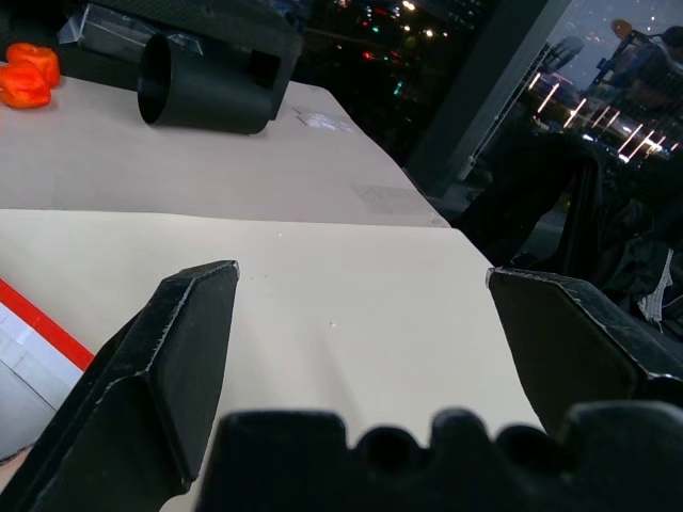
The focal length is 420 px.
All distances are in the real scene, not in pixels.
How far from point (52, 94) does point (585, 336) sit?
0.39 meters

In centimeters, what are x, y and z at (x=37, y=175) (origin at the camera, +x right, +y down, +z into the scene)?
(-17.7, -4.8, 24.7)

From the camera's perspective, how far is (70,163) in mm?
272

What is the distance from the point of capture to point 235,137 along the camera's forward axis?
41.0cm

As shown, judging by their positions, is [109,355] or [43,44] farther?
[43,44]

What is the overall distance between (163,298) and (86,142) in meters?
0.29

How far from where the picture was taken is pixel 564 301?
7.3cm

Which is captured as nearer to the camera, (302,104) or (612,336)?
(612,336)

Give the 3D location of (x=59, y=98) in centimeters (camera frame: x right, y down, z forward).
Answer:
(-21.5, -12.2, 32.4)

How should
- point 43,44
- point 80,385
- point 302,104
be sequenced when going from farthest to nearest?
point 302,104, point 43,44, point 80,385

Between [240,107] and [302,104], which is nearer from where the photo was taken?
[240,107]

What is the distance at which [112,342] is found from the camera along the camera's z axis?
65 millimetres

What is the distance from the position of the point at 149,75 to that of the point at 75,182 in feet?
0.42

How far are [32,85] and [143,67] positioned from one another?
80 millimetres

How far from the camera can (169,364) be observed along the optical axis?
0.203 feet

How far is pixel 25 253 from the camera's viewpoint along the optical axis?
19.3 cm

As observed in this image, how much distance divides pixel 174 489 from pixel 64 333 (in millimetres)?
113

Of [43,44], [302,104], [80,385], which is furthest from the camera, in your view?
[302,104]

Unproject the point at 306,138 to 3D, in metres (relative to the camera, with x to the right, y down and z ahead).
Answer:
(-0.033, -0.135, 0.485)

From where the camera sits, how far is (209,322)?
0.265 ft

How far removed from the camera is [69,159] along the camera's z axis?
27.5 cm

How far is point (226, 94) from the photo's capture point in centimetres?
35.3

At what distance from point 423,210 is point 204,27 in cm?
28.5
